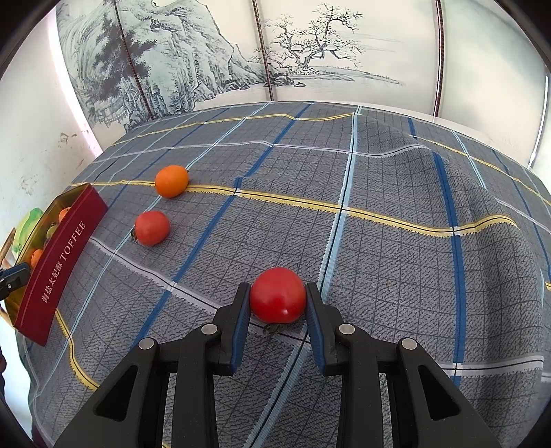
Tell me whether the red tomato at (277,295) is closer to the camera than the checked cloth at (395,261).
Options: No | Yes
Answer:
Yes
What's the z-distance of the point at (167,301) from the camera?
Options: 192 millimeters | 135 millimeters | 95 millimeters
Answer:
135 millimeters
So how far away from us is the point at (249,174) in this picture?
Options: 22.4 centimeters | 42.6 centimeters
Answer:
22.4 centimeters
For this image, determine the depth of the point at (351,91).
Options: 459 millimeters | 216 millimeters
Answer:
459 millimeters
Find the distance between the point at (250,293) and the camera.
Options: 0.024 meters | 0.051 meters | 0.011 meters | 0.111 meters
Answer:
0.111 meters
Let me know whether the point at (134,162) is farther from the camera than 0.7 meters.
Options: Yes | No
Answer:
No
